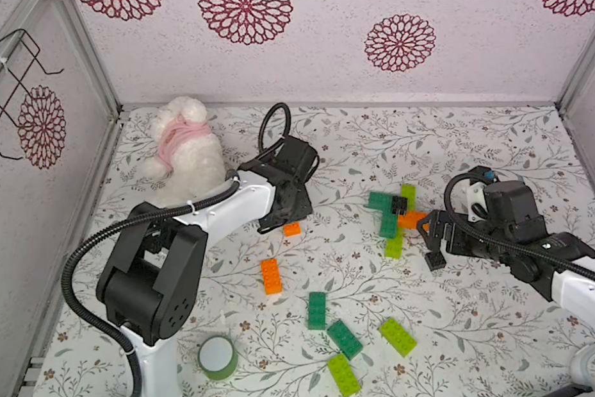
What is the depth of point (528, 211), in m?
0.648
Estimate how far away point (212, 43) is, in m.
1.135
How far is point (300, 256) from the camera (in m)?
0.971
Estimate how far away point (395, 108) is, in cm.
124.3
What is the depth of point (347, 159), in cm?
113.2
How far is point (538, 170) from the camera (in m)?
1.112
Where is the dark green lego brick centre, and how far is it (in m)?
(382, 202), 1.011 m
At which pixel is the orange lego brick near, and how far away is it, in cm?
(270, 268), 93.7 cm
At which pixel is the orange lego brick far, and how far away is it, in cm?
(409, 220), 97.7 cm
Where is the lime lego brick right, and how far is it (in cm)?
(408, 192), 103.5 cm
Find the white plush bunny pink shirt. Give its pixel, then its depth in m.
(187, 162), 1.033 m
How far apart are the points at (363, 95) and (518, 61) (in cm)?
39.5
